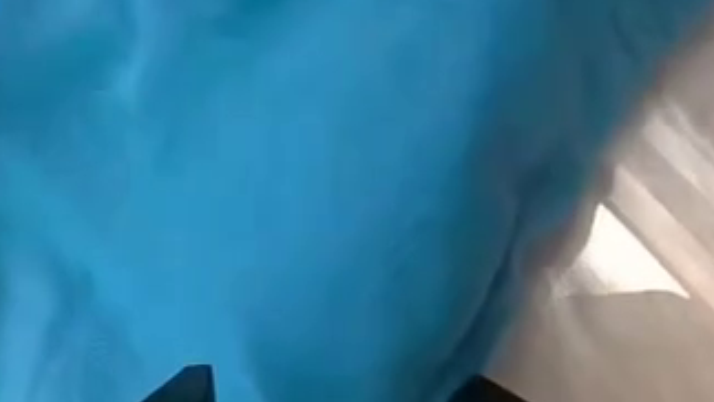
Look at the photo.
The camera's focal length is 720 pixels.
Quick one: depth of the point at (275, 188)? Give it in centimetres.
approximately 13.9 centimetres
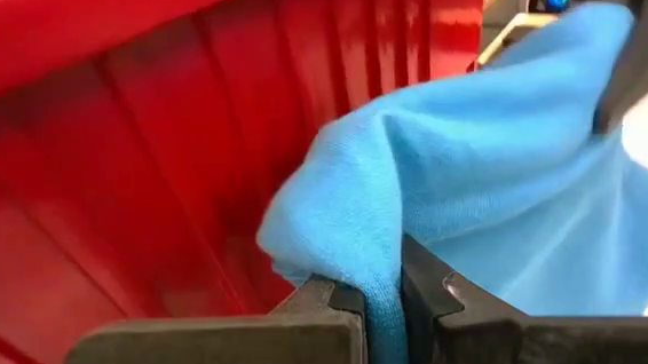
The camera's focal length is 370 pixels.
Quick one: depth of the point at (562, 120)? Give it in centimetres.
approximately 12.1 centimetres
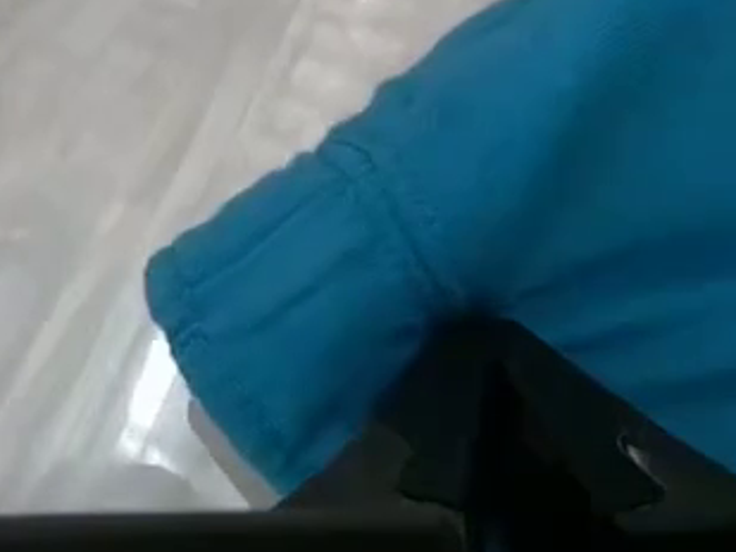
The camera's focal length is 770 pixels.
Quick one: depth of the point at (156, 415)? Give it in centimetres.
approximately 13.2 centimetres
